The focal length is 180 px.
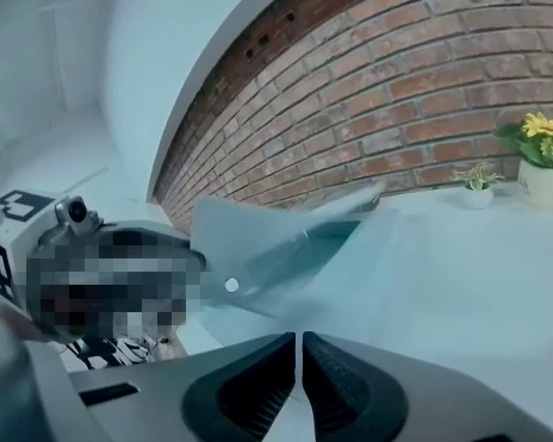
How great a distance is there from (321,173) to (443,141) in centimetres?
37.6

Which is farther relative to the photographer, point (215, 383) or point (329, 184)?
point (329, 184)

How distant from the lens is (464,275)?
0.513ft

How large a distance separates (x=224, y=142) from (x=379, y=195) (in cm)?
71.9

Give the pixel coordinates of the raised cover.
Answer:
(275, 246)

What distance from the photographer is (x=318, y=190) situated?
2.093 feet

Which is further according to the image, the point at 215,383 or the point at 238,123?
the point at 238,123

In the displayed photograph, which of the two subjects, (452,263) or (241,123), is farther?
(241,123)

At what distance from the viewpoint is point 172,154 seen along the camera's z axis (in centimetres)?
127.4

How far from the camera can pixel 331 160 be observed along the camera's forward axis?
0.552 m

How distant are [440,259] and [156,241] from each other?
1.132ft

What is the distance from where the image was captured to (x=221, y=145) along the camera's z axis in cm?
87.1

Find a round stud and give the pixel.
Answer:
(232, 284)

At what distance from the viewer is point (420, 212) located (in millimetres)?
329

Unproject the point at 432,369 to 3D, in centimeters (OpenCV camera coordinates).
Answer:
(6.3, 6.0, 4.2)

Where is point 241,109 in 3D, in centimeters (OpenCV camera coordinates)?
(-14.7, -44.8, 68.3)

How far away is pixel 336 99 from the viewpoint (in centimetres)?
45.2

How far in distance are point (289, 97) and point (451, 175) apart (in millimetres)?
524

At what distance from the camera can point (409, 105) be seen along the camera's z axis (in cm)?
33.8
